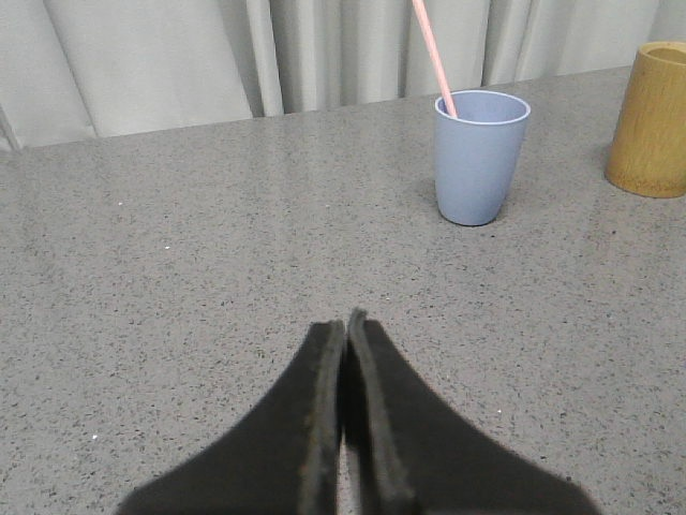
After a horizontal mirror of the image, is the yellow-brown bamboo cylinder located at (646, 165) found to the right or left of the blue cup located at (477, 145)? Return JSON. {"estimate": "left"}
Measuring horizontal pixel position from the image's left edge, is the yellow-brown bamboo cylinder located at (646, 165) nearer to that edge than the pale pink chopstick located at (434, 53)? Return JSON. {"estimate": "no"}
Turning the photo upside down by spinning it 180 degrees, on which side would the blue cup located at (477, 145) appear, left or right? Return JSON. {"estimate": "left"}
